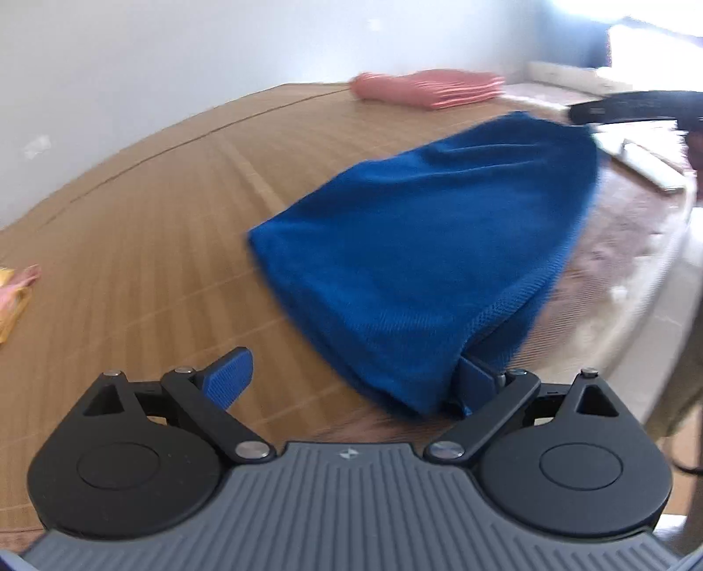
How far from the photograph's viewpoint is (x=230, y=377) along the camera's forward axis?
11.0 centimetres

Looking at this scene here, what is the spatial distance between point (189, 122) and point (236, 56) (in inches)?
25.22

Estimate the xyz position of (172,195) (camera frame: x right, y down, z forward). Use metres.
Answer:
(-0.237, -0.113, 0.375)

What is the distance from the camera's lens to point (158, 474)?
1.91 inches

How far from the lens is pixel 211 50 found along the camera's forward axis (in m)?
1.259

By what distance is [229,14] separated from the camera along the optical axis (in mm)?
1189

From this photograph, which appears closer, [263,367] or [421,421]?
[421,421]

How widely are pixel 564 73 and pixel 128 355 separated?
364.4 centimetres

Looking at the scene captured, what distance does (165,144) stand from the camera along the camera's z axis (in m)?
0.756

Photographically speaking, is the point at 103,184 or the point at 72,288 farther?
the point at 103,184

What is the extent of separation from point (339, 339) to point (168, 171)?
50.8 cm

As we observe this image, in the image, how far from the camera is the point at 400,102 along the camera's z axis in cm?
53.2

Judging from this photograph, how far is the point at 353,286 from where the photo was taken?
0.178m

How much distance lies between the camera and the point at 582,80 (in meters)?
2.068

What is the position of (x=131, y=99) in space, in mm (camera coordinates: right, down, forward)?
(-1105, -910, 1172)

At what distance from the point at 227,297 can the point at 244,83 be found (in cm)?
171.4

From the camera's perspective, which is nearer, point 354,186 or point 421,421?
point 421,421
